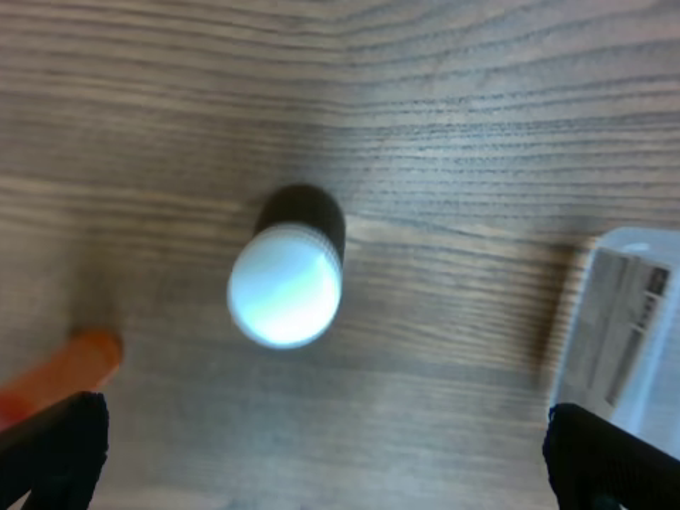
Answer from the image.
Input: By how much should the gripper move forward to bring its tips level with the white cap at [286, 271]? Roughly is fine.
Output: Roughly 4cm.
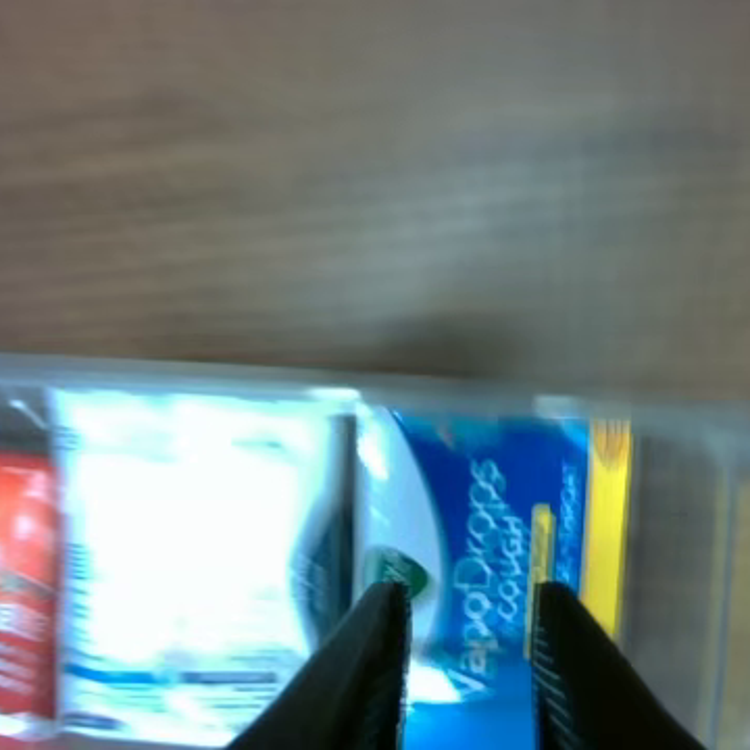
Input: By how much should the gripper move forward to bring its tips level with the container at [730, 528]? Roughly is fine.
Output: Roughly 12cm.
